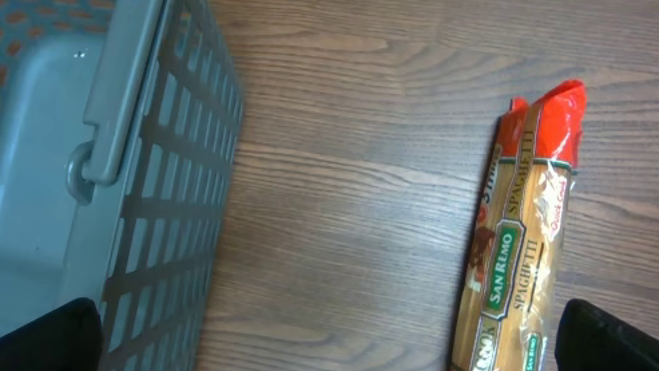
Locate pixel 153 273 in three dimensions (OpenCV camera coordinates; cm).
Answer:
(-9.6, 4.8, 23.4)

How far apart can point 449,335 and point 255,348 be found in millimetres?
177

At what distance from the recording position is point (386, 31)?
16.75 inches

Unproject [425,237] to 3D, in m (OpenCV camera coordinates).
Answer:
(0.089, 0.048, 0.404)

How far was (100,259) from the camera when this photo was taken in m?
0.161

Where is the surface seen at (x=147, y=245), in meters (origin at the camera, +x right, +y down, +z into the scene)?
(-0.092, 0.030, 0.218)

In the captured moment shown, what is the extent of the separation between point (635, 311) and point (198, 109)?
0.401 meters

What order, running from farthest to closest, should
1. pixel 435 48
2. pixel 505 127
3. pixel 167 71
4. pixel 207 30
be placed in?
pixel 435 48 → pixel 505 127 → pixel 207 30 → pixel 167 71

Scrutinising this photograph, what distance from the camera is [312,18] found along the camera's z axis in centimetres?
43.2

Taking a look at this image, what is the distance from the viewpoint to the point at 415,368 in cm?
39.4

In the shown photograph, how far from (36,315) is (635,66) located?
0.616 meters

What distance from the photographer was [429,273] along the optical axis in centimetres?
40.1

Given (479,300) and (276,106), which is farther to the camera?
(276,106)

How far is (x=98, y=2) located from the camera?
365mm

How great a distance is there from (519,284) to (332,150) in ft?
0.649

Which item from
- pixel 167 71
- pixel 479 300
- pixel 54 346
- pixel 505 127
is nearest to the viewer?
pixel 54 346

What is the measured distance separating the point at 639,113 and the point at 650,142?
0.094 ft

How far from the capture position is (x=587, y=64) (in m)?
0.408

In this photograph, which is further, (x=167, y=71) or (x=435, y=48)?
(x=435, y=48)

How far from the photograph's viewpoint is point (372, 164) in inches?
16.30

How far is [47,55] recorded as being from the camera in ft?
1.436

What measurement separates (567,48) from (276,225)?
0.325m

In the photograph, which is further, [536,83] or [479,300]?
[536,83]
